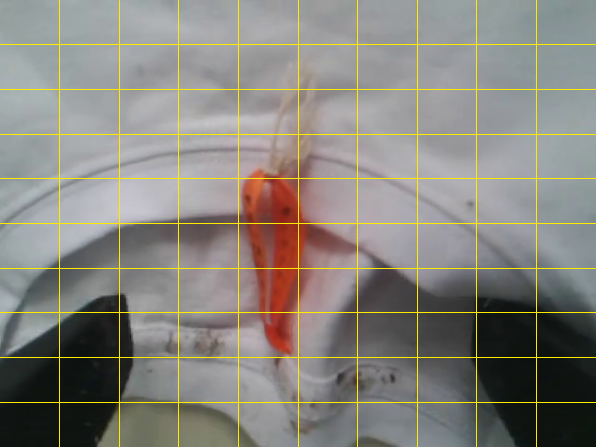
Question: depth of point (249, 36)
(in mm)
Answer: That's 115mm.

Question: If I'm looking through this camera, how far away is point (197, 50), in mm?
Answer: Estimated at 117mm.

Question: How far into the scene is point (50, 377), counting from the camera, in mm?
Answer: Point (50, 377) sits about 85mm away.

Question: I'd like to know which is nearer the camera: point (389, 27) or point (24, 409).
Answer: That would be point (24, 409).

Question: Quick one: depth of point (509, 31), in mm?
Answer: 109mm.

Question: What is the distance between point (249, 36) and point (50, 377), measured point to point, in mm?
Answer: Roughly 87mm.

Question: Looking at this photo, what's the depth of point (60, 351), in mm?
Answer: The camera is 89mm from point (60, 351).

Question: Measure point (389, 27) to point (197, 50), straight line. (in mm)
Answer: Somewhere around 48mm.

